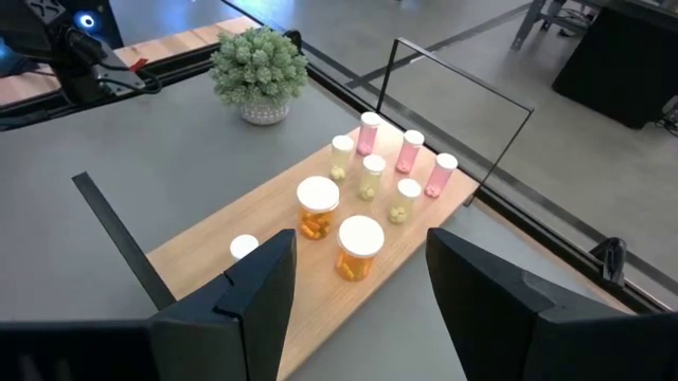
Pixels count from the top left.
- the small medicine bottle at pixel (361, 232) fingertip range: 232 mm.
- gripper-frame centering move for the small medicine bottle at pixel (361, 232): Right: 13 mm and down: 102 mm.
